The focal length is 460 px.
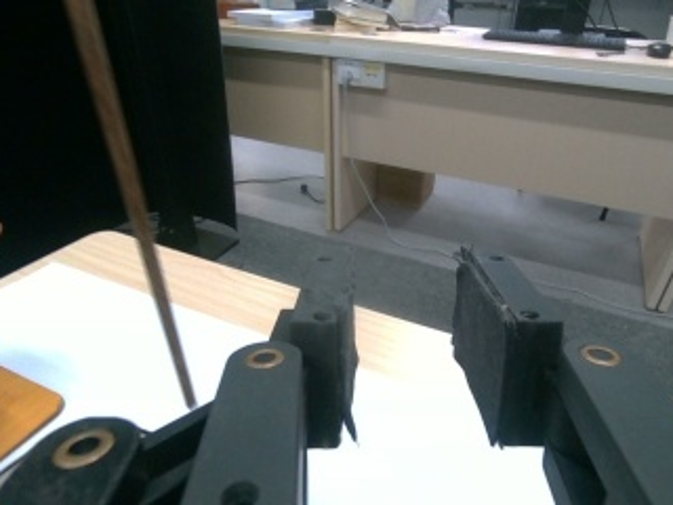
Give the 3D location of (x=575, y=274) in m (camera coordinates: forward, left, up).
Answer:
(1.635, -0.886, -0.082)

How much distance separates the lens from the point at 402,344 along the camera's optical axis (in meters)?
0.42

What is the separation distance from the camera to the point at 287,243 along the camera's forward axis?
183.1 centimetres

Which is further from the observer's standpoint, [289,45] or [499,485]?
[289,45]

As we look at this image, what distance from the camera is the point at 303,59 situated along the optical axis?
160.1 cm

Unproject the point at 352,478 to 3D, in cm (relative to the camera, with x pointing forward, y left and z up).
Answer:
(29.1, -1.0, -14.5)

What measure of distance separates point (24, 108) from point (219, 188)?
0.55 metres

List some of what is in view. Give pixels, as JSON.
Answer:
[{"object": "chopstick", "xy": [125, 179]}]

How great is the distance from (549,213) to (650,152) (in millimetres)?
826

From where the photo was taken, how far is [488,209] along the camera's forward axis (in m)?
2.09

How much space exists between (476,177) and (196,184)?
3.132 feet

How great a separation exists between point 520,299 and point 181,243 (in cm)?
174.3

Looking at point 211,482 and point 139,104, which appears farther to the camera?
point 139,104

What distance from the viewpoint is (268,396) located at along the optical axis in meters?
0.06

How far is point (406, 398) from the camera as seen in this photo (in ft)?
1.13

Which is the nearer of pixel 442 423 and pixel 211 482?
pixel 211 482

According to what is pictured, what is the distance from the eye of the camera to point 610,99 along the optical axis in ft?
3.98

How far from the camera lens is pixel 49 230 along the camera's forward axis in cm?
137.6
